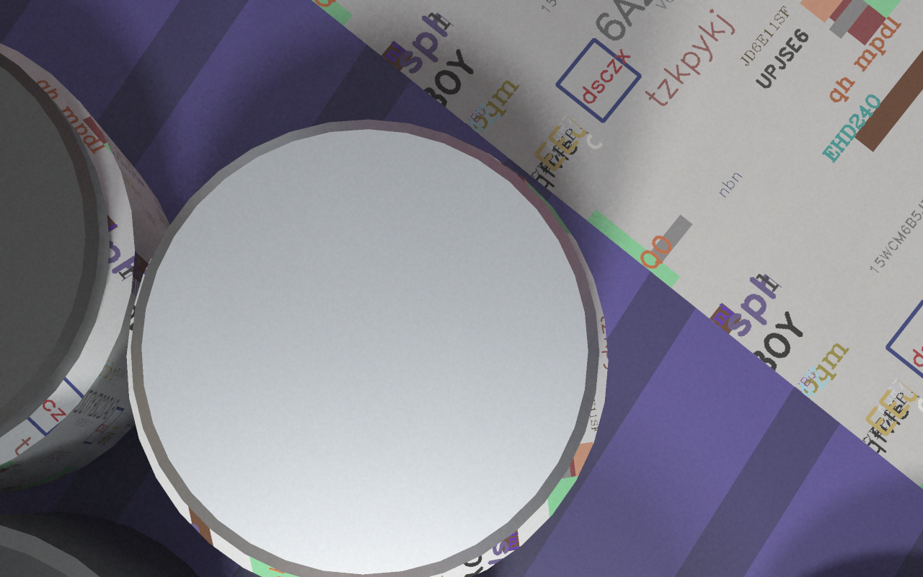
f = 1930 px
### Is the jar near (367, 356) less than 20 centimeters out from the lens? (yes/no)
No.

### Which has the larger distance to the camera, pixel (99, 575) or pixel (734, 33)?
Pixel (734, 33).

### Along the viewing direction, how far away is pixel (815, 354)? I need it in centimetres.
42.2 centimeters.

### i need the depth for pixel (198, 247)
I need it in centimetres.
30.9 centimeters.

